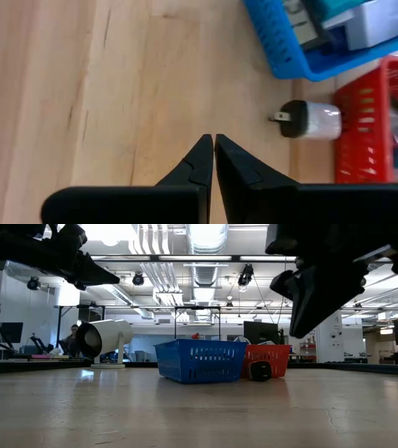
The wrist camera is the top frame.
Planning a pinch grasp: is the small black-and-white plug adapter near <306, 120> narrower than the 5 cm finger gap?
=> Yep
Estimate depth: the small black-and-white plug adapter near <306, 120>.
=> Depth: 15.7 cm.
